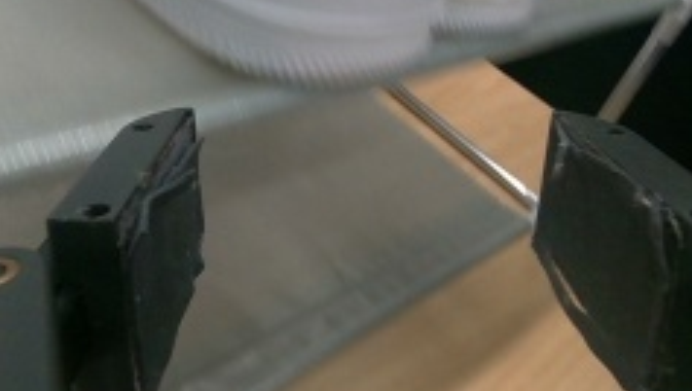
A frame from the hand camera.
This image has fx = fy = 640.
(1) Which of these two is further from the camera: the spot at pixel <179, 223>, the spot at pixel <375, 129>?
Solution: the spot at pixel <375, 129>
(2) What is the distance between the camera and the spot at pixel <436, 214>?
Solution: 18.2 inches
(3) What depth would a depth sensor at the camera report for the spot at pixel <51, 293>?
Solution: 2.7 inches
